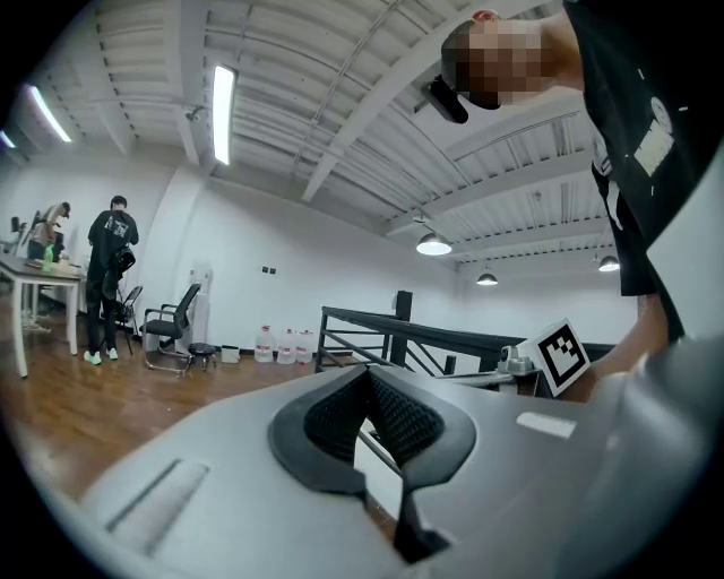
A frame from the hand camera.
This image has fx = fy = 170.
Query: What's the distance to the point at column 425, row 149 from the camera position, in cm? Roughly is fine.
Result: It's roughly 165 centimetres from the lens.
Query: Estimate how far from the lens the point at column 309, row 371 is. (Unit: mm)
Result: Around 2163 millimetres.
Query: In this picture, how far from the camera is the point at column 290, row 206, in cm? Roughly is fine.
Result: The point at column 290, row 206 sits about 252 centimetres away.
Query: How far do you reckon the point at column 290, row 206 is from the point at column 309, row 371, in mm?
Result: roughly 2566 millimetres
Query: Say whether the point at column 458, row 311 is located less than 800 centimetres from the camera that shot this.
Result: yep
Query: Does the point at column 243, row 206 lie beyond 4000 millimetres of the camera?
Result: nope
